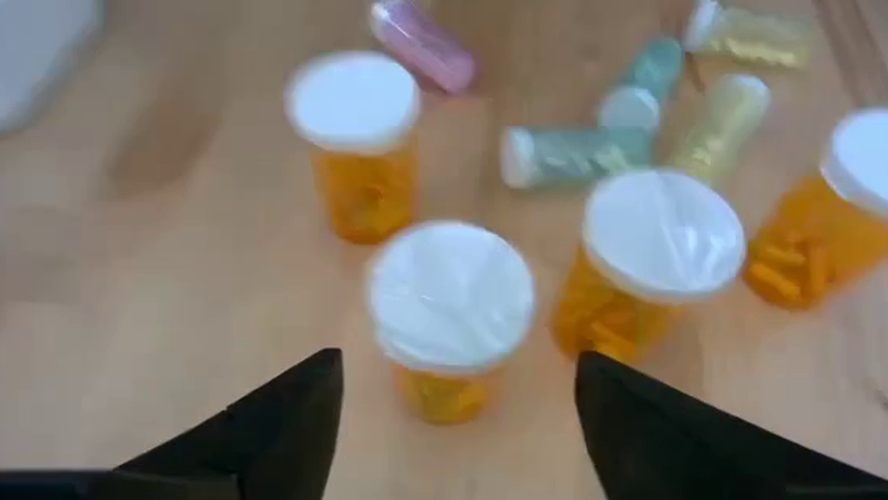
If the orange bottle at (836, 228) were pushed sideways until it fit snugly against the pink bottle at (420, 44), which way would it travel in the photo, left or right? Answer: Left
Once the picture is rotated 180 degrees, which would have the larger top-origin y pixel value, the orange bottle at (836, 228) or the pink bottle at (420, 44)? Answer: The pink bottle
Suppose the picture is drawn on a screen starting at its bottom row. Which shows up first, the round white cap at (665, 244) or the pink bottle at (420, 44)? Answer: The round white cap
If a fog effect that thickens with distance were added to this image, which of the round white cap at (665, 244) or the pink bottle at (420, 44) would stay more clearly visible? Answer: The round white cap
With x counting up from the image's left edge, would assigning the pink bottle at (420, 44)'s x to the orange bottle at (836, 228) by mistake give an x that is too large or too small? Answer: Too small
